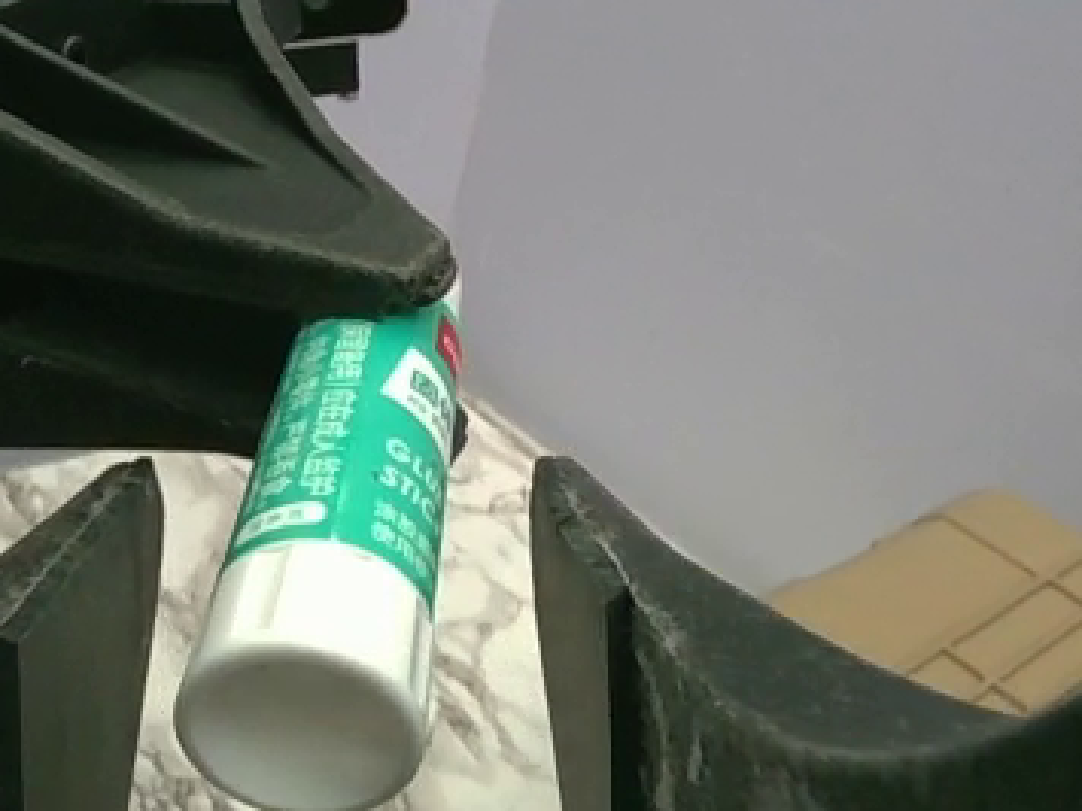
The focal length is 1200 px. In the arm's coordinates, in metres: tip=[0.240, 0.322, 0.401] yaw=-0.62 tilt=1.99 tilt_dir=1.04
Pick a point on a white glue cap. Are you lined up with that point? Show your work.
White glue cap: pixel (305, 691)
Where the gripper would land if it went straight down: (345, 489)
Gap right in the picture ~ -0.005 m
Gap up in the picture ~ -0.057 m
Picture right, in the arm's axes = (cos(yaw), sin(yaw)) = (cos(-0.62), sin(-0.62)) = (0.814, -0.581)
Picture up, in the arm's axes = (-sin(yaw), cos(yaw)) = (0.581, 0.814)
Move = gap right * picture right + gap up * picture up = -0.005 * (0.814, -0.581) + (-0.057) * (0.581, 0.814) = (-0.037, -0.043) m
Target = tip + move = (0.240, 0.322) + (-0.037, -0.043) = (0.203, 0.279) m
Distance to move = sqrt((-0.037)**2 + (-0.043)**2) = 0.057 m
Lined up (within 0.02 m)? 0.057 >= 0.02, so no
